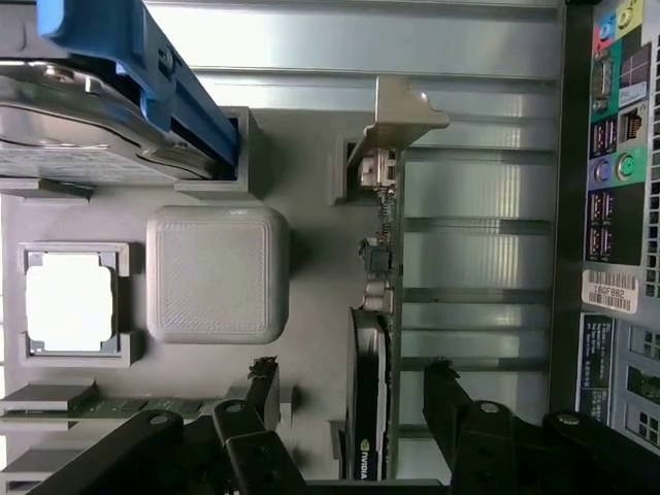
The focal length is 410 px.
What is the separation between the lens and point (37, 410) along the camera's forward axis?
0.201 meters

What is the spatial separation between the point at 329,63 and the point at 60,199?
16.4cm

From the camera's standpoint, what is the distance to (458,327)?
232mm

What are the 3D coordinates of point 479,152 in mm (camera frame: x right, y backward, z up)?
(84, -227, 56)

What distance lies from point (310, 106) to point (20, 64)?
167mm

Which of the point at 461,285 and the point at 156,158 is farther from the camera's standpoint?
the point at 461,285

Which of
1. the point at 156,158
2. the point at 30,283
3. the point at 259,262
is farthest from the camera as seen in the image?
the point at 30,283

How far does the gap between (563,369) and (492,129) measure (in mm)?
137

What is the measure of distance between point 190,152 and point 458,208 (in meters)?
0.150

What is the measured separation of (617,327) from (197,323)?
0.746ft

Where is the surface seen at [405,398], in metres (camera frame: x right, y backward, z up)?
(0.044, -0.234, -0.084)

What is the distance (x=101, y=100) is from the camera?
0.281 ft

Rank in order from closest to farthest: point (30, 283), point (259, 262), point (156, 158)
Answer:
point (259, 262)
point (156, 158)
point (30, 283)

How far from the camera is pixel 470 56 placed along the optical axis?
0.737 feet

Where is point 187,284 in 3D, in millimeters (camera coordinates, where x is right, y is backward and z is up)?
(-29, -82, -6)

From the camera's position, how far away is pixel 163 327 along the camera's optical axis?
8.3cm

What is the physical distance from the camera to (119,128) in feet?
0.331

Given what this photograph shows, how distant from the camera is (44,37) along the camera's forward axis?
6.2cm

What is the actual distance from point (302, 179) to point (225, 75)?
2.87 inches

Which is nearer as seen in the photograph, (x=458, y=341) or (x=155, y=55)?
(x=155, y=55)

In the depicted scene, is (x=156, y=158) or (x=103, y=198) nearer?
(x=156, y=158)

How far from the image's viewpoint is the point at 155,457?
88 mm

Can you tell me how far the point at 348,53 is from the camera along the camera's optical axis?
224 mm
